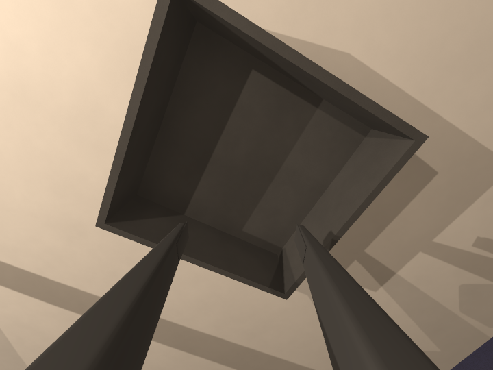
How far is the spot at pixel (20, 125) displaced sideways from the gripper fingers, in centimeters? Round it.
25 centimeters left

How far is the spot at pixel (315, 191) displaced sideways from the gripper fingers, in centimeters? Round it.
9 centimeters right

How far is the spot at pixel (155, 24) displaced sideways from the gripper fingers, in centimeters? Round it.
6 centimeters left

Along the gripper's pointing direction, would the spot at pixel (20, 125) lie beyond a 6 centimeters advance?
Yes

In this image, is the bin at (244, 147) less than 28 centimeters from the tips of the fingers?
Yes

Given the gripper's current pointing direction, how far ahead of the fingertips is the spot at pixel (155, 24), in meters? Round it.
~0.05 meters

